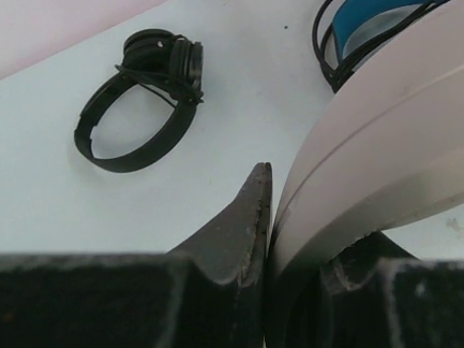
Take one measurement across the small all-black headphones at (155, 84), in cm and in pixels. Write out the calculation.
Real size ≈ 16.4 cm
Opposite edges: (104, 168), (185, 38)
Apparent size = √((185 - 104)² + (168 - 38)²) = 153 px
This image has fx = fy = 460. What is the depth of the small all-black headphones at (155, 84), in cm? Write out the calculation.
Distance = focal length · real size / apparent size = 460 · 16.4 / 153 = 49.3 cm
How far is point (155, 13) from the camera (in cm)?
63.2
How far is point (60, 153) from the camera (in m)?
0.557
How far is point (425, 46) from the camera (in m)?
0.079
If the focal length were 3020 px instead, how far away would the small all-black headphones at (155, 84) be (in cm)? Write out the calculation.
Distance = focal length · real size / apparent size = 3020 · 16.4 / 153 = 323.7 cm
